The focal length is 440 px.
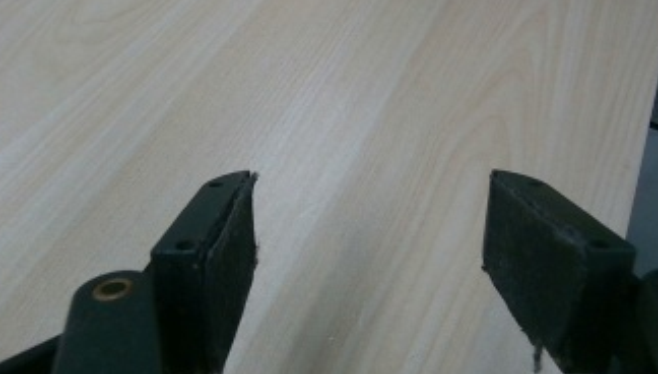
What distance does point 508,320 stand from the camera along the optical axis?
15.6 cm

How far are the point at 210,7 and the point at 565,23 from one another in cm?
17.9

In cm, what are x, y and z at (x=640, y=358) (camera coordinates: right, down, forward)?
(4.6, 2.5, 6.5)

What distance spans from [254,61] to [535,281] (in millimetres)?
158

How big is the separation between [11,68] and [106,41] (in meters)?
0.04

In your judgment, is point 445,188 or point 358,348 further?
point 445,188

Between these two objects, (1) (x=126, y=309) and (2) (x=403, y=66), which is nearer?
(1) (x=126, y=309)

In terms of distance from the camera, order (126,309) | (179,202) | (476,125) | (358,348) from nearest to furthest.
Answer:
(126,309), (358,348), (179,202), (476,125)

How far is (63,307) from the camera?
0.499ft

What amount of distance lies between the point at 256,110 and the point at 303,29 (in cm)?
5.2

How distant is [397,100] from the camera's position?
0.637 feet

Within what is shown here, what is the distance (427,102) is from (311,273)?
9.1 cm

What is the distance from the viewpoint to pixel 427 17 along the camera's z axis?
21.7cm

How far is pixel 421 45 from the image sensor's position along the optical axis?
0.21 meters

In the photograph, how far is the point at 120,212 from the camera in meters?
0.17

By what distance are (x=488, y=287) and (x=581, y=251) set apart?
0.10m

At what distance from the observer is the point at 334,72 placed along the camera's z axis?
0.655ft

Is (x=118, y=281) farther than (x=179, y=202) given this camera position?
No

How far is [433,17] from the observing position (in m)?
0.22

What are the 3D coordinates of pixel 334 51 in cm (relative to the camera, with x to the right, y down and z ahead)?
(0.2, -6.4, 20.5)

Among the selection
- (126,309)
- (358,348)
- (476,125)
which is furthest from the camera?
(476,125)

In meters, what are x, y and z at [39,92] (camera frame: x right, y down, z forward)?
(-0.125, -0.041, 0.190)

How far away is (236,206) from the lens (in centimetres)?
8.8
